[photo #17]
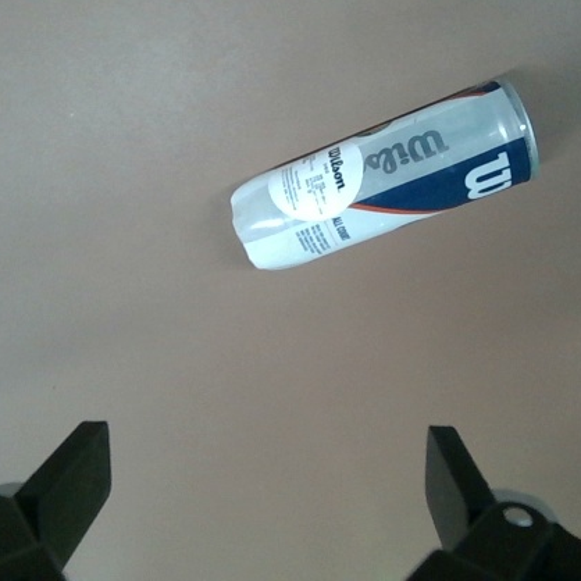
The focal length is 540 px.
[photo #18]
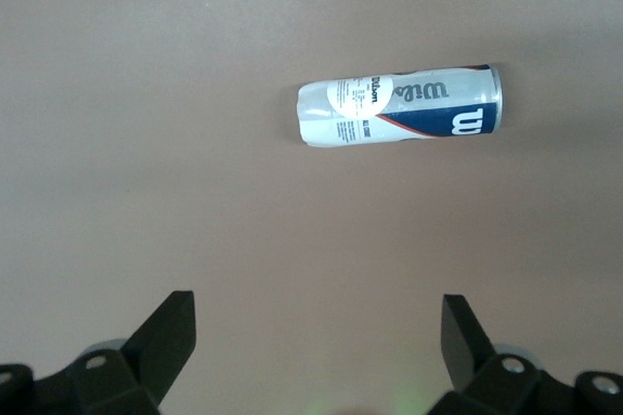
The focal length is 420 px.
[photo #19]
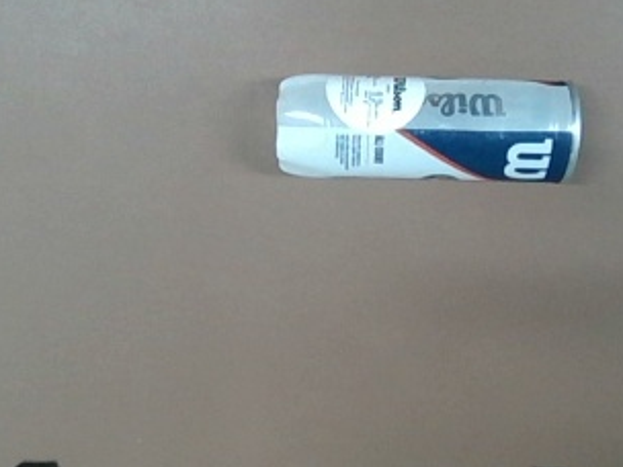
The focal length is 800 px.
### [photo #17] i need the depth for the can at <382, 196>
~36.5 cm

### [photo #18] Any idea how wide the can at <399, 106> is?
~7.0 cm

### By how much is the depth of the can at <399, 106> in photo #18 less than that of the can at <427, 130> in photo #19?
11.8 cm

